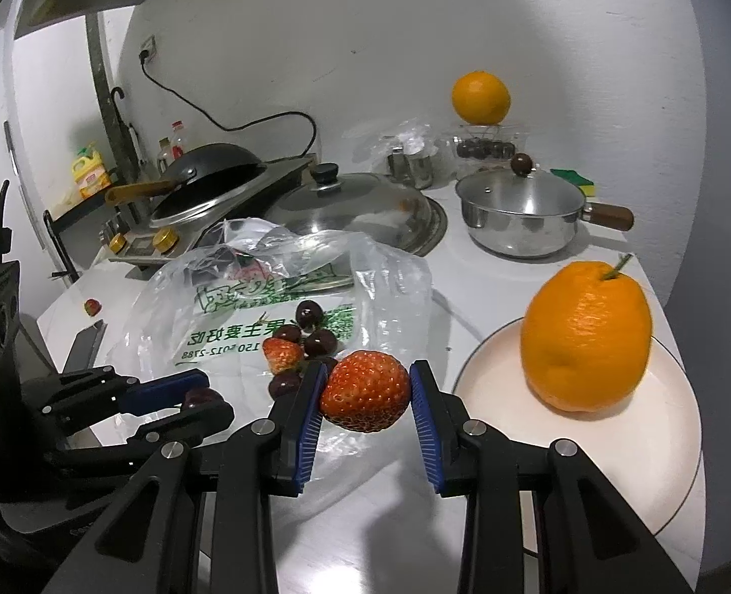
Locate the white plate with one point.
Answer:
[598, 457]

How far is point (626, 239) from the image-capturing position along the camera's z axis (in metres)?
0.316

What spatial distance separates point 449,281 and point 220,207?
1.206 feet

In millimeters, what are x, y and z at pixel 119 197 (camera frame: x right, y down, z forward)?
(-363, -143, 334)

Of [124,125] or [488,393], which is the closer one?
[488,393]

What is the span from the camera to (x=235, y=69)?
597mm

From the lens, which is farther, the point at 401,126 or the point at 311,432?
the point at 401,126

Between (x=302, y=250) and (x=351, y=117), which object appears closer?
(x=302, y=250)

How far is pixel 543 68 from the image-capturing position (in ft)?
1.270

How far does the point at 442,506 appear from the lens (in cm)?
15.0

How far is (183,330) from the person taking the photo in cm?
30.6

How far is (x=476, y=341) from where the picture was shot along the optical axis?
24.8 cm

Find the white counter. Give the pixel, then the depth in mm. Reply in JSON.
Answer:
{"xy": [372, 522], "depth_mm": 150}

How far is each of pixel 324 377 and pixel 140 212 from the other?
1291 mm

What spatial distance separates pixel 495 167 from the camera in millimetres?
425

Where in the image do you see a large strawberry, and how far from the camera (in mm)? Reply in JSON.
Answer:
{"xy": [365, 391], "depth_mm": 102}

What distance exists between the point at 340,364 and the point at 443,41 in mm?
622

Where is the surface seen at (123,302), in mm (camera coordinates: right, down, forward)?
(-441, 14, 438)

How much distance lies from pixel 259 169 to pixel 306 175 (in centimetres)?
10.7

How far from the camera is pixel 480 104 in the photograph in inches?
14.43
